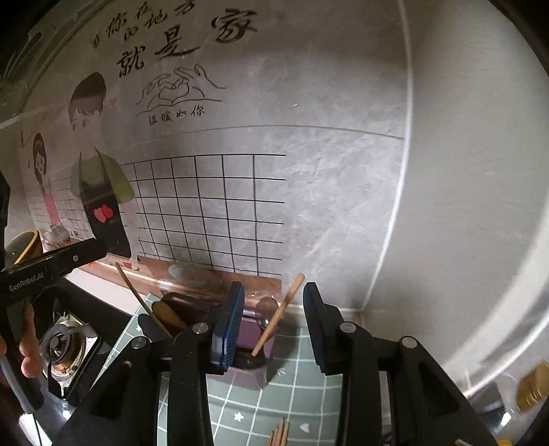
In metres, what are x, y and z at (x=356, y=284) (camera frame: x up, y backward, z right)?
(-0.081, -0.311, 0.131)

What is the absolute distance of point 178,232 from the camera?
1.059 ft

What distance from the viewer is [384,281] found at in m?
0.26

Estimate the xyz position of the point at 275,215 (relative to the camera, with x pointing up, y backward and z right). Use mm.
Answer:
(23, -276, 2)

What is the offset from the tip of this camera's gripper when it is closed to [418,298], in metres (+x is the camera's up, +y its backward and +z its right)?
(-0.026, -0.030, 0.137)

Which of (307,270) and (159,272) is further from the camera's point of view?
(159,272)

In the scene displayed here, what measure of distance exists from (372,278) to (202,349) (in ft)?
0.97

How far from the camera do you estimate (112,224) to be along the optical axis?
1.155ft

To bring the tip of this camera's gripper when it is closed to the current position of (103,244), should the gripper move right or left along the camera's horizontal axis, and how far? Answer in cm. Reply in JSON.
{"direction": "left", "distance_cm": 16.0}

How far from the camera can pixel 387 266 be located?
0.849ft

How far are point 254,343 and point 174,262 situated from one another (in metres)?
0.21

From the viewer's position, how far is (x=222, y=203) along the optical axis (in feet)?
0.92

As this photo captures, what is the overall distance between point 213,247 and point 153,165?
16.1cm

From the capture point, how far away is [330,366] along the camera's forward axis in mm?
61

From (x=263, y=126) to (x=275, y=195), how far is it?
0.09 m

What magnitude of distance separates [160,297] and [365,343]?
46.6 cm

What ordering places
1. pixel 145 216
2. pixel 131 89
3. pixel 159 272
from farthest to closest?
pixel 159 272
pixel 145 216
pixel 131 89

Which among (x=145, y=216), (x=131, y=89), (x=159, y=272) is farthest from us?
(x=159, y=272)

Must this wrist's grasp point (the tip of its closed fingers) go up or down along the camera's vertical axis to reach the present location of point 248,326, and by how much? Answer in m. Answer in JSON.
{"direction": "down", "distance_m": 0.097}

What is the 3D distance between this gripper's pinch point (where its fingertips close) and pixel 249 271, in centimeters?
21.2

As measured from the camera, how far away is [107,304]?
1.254ft

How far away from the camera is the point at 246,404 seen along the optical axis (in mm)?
243

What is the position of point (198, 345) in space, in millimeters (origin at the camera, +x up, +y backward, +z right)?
(-40, -64, -27)

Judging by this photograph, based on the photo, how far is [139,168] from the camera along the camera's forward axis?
274mm

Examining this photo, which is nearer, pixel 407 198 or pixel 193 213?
pixel 407 198

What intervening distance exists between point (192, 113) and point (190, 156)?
0.195 ft

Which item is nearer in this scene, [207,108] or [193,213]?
[207,108]
